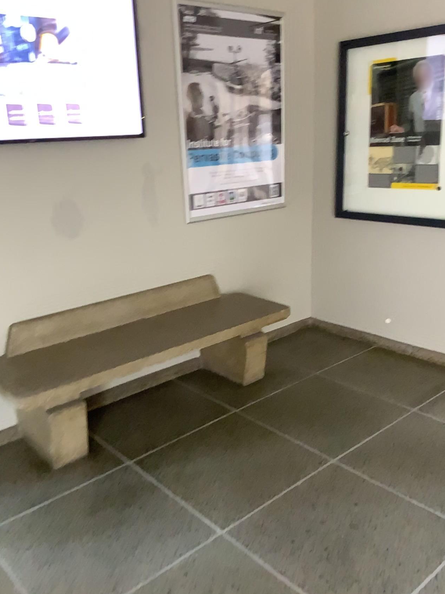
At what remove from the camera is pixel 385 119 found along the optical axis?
353cm

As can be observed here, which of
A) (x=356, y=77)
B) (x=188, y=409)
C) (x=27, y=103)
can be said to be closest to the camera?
(x=27, y=103)

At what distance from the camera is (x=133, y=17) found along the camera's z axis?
114 inches

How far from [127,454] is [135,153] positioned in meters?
1.61

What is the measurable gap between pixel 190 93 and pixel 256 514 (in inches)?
91.9

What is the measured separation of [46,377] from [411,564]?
169cm

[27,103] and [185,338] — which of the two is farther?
[185,338]

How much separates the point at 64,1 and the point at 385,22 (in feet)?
6.18

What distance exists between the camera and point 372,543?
2.07 metres

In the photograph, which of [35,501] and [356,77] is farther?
[356,77]

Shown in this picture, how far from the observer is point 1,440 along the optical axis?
9.25ft

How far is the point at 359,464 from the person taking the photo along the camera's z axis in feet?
8.39

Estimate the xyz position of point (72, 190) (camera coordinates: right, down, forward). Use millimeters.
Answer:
(-781, -553, 2932)

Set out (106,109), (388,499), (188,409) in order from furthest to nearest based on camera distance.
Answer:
(188,409), (106,109), (388,499)

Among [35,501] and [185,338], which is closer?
[35,501]

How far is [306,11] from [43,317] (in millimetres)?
2621

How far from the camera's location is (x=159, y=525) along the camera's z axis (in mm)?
2230

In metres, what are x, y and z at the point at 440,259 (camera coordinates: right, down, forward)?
(1.36, -0.23, 3.48)

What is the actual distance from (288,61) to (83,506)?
9.78 feet

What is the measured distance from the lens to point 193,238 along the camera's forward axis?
11.6ft

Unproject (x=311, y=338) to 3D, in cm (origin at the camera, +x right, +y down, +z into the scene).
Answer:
(66, 30, 410)

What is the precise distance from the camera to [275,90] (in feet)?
12.2

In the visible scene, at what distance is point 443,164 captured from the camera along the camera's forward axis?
3306 millimetres
